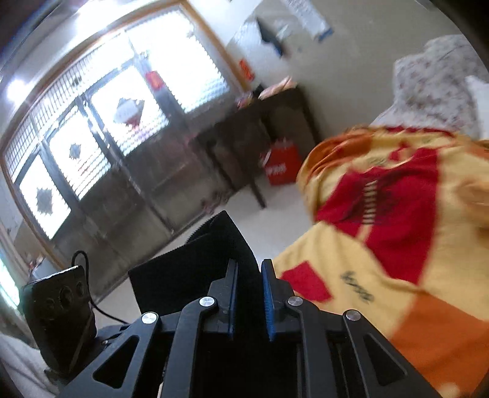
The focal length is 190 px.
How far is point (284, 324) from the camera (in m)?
0.066
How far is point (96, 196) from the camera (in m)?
1.685
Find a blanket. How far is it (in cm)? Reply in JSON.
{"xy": [397, 239], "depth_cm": 19.7}
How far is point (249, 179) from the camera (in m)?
1.438
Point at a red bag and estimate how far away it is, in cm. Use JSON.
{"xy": [280, 165], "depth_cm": 158.6}
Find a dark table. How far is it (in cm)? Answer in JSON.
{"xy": [278, 103], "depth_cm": 132.2}
